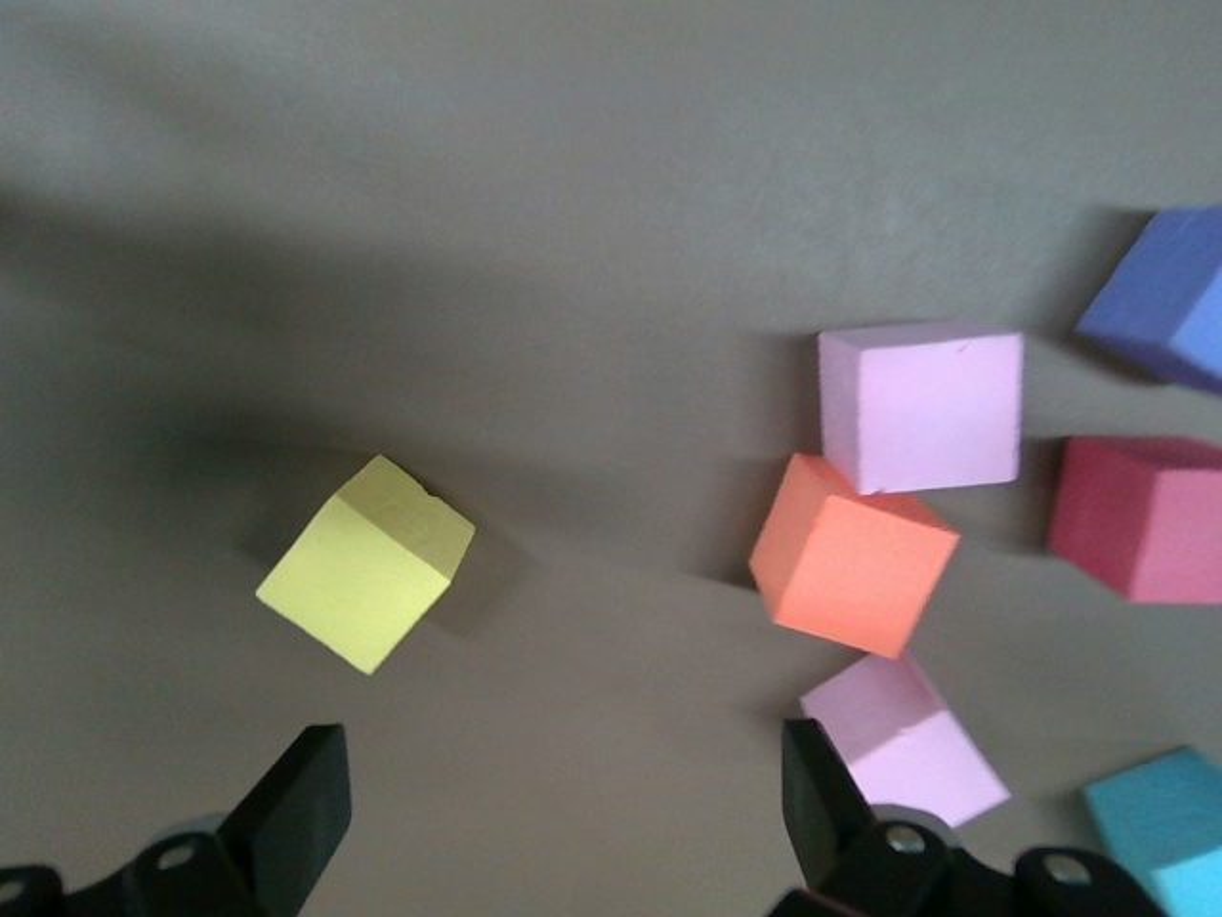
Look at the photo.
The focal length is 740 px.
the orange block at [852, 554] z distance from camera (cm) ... 30.5
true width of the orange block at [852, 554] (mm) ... 80
